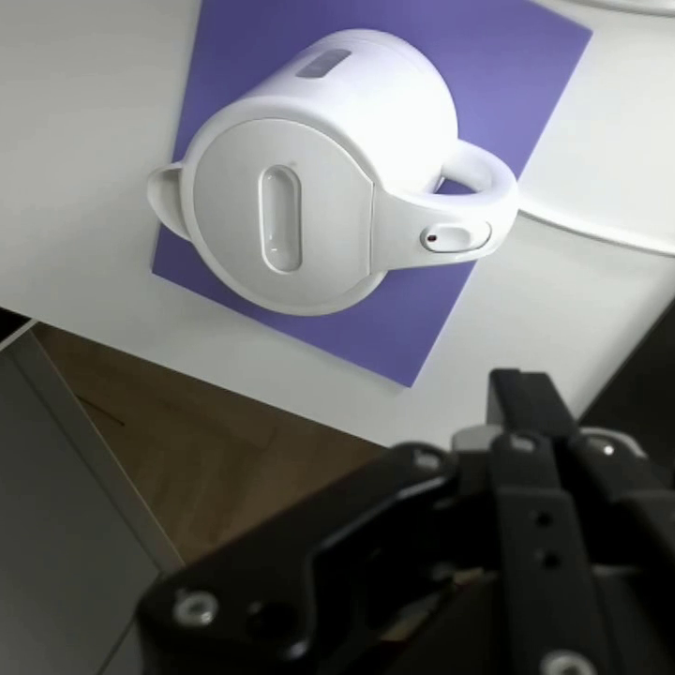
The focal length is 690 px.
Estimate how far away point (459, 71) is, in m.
0.477
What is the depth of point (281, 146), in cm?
34.1
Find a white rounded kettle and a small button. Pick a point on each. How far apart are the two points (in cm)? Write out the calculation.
White rounded kettle: at (297, 198), depth ≈ 35.3 cm
Small button: at (456, 237), depth ≈ 35.7 cm
Difference across the image ≈ 8.4 cm
Depth difference = 35.7 − 35.3 = 0.4 cm
Distance = √(difference across the image² + depth difference²) = √(8.4² + 0.4²) = 8.4 cm
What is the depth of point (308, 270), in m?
0.374
